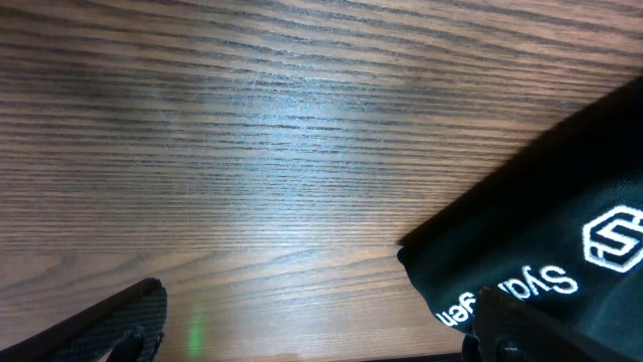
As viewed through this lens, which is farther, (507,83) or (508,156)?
(508,156)

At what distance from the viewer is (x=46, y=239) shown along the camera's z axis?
0.137 metres

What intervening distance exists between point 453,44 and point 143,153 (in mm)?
105

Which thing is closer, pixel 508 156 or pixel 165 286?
pixel 508 156

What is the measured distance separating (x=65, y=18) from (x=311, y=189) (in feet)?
0.297

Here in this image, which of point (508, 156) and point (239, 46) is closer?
point (239, 46)

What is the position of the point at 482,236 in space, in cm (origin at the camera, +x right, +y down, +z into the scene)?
(7.1, 2.4, 14.5)

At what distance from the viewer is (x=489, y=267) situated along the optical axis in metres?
0.140

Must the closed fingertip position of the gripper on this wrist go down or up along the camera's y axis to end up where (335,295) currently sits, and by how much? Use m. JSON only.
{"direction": "down", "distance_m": 0.038}

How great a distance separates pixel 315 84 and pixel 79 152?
8.1cm

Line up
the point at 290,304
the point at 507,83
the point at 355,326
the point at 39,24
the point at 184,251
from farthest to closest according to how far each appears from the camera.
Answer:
the point at 355,326, the point at 290,304, the point at 184,251, the point at 507,83, the point at 39,24

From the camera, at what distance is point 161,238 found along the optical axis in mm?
145

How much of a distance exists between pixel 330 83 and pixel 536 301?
0.395 ft

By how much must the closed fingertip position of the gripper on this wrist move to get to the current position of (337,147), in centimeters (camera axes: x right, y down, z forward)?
(0.6, -4.6, 2.3)

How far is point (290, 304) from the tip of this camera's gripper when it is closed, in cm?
12.3

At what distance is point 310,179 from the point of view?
0.422 feet

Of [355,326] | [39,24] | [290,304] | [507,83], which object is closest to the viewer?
[39,24]

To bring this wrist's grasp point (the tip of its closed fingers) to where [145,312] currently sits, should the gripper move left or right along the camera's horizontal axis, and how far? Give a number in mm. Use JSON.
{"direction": "left", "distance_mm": 46}

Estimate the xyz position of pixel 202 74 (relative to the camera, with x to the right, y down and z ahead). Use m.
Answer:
(-0.035, -0.031, 0.093)

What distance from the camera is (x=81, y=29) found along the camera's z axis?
0.081 m

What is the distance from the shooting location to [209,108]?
101 millimetres

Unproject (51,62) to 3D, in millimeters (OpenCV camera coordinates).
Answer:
(-72, -32, 86)

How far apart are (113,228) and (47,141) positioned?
47 mm

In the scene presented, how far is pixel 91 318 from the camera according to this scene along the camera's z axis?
2.67 inches

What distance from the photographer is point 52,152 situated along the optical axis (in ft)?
0.348

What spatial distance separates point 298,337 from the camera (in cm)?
25.2

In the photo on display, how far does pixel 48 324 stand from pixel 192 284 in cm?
9.7
